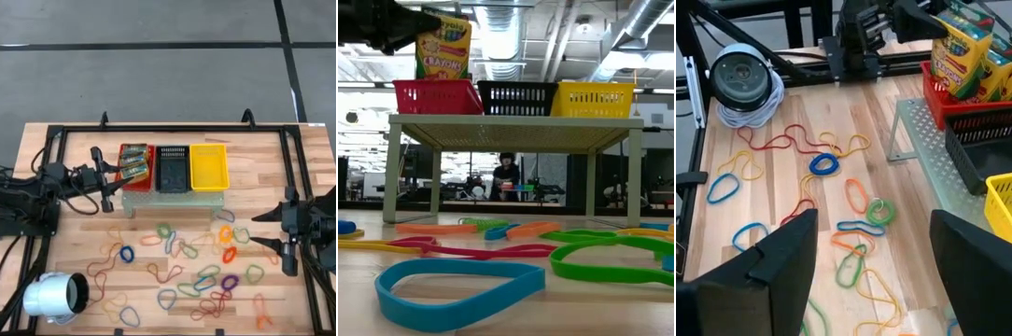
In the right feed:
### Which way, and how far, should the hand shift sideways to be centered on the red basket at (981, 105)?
From here, 16.8 centimetres right.

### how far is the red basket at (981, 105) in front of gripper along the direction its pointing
About 31.3 centimetres.

